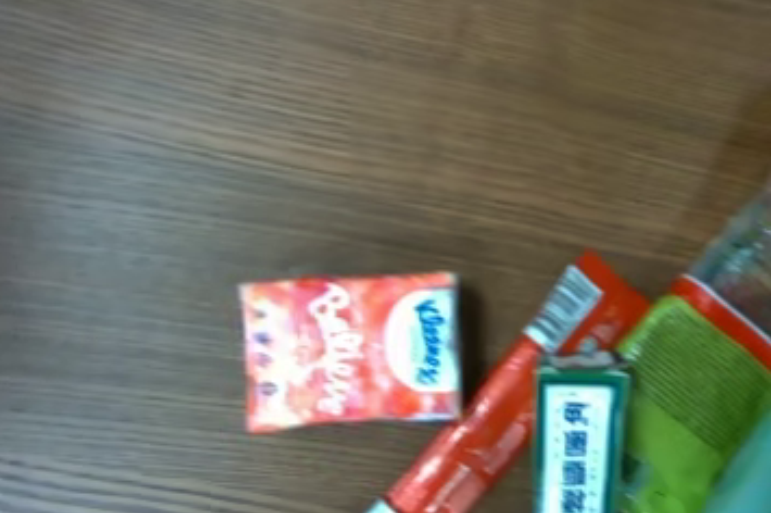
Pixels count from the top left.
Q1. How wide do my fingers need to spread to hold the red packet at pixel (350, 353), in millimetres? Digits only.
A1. 48

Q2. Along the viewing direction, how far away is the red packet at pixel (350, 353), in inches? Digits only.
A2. 9.3

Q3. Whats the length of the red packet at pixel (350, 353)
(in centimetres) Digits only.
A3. 6.9

